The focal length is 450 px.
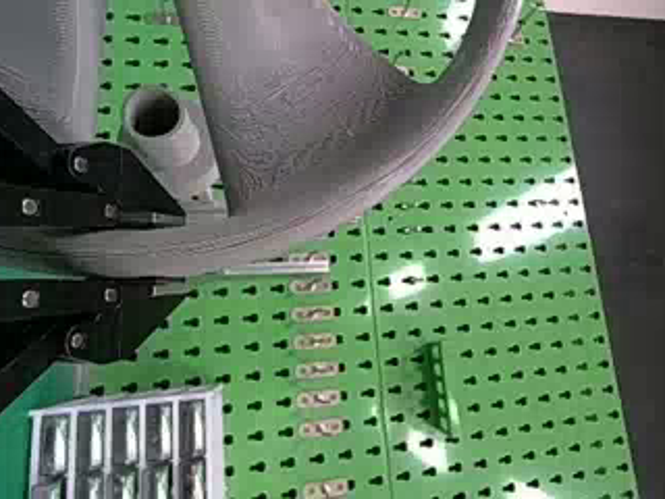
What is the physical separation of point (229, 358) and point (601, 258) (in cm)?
85.9

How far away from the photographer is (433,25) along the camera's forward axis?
0.994m

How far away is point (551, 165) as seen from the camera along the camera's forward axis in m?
0.960

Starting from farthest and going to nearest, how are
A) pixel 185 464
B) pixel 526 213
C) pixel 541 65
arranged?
pixel 541 65 → pixel 526 213 → pixel 185 464

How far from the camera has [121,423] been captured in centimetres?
60.9

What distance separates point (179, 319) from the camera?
2.592 ft

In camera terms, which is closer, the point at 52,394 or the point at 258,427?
the point at 52,394

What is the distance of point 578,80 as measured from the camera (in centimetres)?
111.2

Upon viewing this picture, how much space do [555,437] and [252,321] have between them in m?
0.617

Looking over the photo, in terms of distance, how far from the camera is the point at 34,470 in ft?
1.914

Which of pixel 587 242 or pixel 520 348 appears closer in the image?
pixel 520 348

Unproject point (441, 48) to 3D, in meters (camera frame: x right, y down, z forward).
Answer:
(0.244, -0.448, 0.986)

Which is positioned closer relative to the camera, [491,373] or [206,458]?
[206,458]

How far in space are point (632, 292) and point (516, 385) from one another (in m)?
0.424

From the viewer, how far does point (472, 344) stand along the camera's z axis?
847 millimetres

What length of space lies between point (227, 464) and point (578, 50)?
1.264 meters

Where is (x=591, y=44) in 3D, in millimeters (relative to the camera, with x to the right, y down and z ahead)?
(691, -548, 1146)

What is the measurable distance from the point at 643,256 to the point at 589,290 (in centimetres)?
25.4

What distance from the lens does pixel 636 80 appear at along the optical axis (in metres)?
1.145

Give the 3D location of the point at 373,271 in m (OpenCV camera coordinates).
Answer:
(0.079, 0.042, 0.854)

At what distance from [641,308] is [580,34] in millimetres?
734

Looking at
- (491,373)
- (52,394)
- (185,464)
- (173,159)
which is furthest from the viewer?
(491,373)

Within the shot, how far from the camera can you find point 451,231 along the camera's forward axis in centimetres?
90.1
